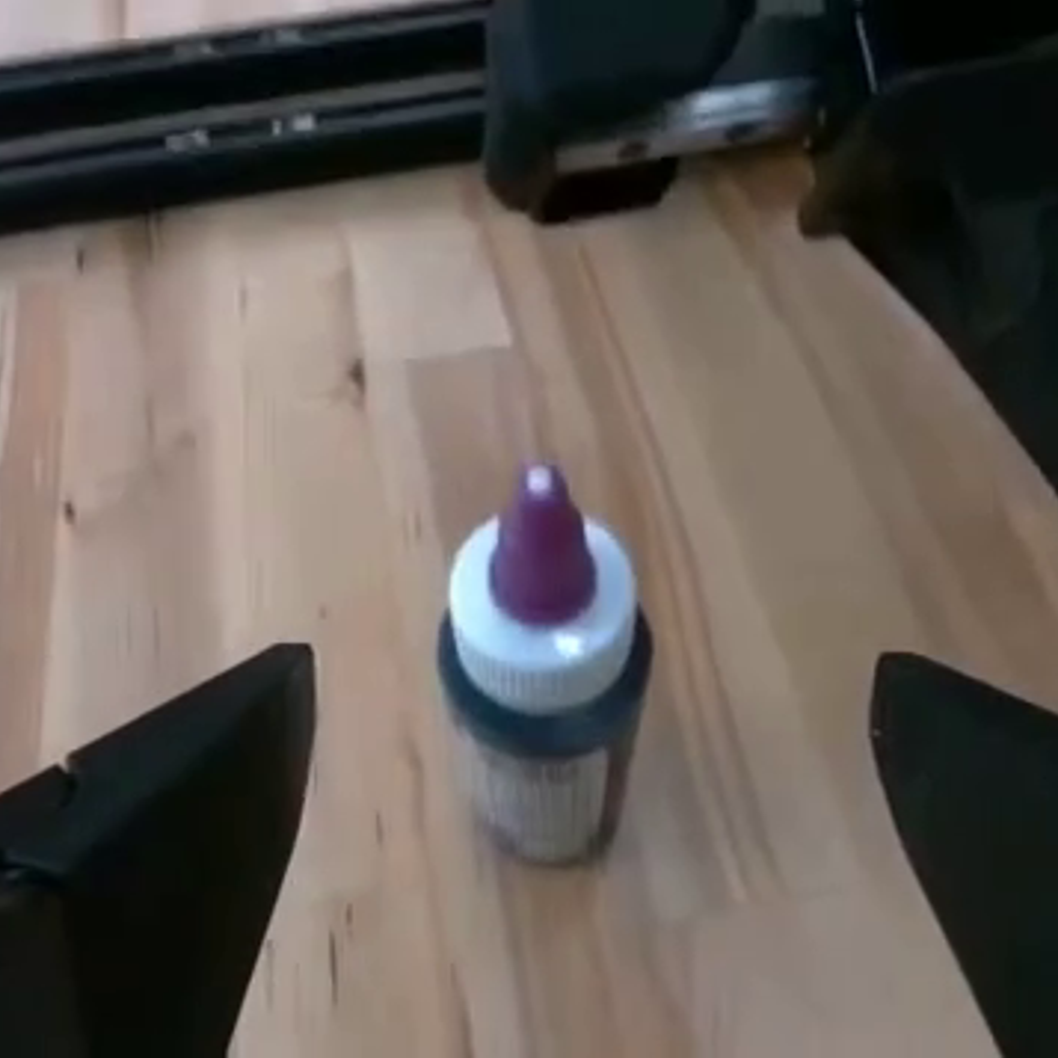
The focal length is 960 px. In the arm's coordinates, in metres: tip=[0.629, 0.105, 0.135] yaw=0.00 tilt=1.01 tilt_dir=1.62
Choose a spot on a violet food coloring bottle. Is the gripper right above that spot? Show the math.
Violet food coloring bottle: at (540, 703)
Where the gripper would land: (623, 955)
Gap right in the image ≈ -0.010 m
Gap up in the image ≈ 0.014 m
Image right, in the arm's axes = (cos(yaw), sin(yaw)) = (cos(0.00), sin(0.00)) = (1.000, 0.000)
Image up, in the arm's axes = (-sin(yaw), cos(yaw)) = (0.000, 1.000)
Move = gap right · image right + gap up · image up = -0.010 · (1.000, 0.000) + 0.014 · (0.000, 1.000) = (-0.010, 0.014) m
Target = tip + move = (0.629, 0.105) + (-0.010, 0.014) = (0.619, 0.119) m
Distance to move = √((-0.010)² + 0.014²) = 0.017 m
Lined up (within 0.02 m)? 0.017 < 0.02, so yes
